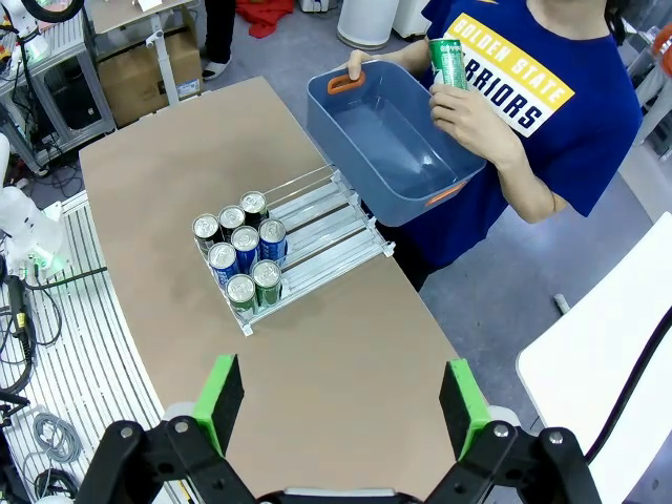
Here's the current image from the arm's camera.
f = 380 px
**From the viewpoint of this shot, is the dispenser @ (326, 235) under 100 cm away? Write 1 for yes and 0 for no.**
1

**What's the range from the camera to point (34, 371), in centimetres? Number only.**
74.5

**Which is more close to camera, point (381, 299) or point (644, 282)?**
point (381, 299)

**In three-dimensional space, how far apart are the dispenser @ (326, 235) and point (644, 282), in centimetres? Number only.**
107.2

